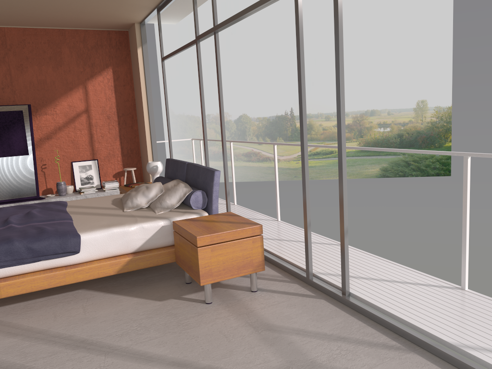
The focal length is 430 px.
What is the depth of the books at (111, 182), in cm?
773.0
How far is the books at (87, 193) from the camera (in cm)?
759.2
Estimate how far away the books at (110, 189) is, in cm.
774.8
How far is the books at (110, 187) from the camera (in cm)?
773.5
